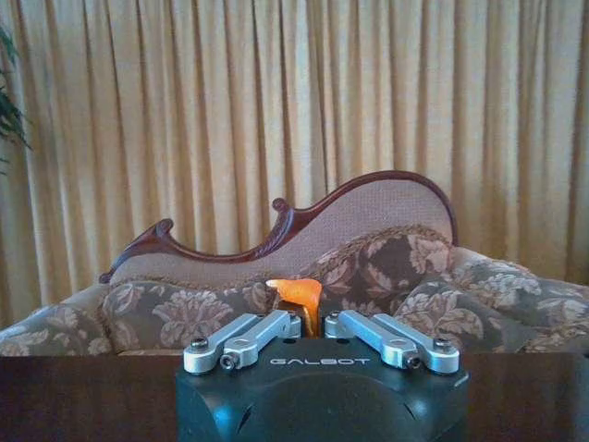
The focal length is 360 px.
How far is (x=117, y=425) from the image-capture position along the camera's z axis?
400 millimetres

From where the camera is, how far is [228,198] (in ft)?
7.266

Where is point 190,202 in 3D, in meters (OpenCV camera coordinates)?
(-0.646, -0.118, 2.245)

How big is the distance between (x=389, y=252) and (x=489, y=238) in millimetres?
1142

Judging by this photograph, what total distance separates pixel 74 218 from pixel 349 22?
207.4 cm

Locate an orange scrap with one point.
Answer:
(298, 295)

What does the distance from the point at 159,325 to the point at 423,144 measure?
173.9 cm

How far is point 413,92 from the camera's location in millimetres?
2131

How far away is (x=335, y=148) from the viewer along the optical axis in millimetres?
2170

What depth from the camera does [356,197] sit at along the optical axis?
1.648 metres

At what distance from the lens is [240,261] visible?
5.639 feet

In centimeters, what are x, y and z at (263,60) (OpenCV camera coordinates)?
(-18.4, -93.8, 211.0)

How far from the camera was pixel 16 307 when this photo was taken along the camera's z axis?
7.675 feet

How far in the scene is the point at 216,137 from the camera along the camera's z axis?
7.147 ft

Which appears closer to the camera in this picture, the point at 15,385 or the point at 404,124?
the point at 15,385

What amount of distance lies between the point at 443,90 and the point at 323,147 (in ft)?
2.535

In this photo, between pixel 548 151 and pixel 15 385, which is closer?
pixel 15 385
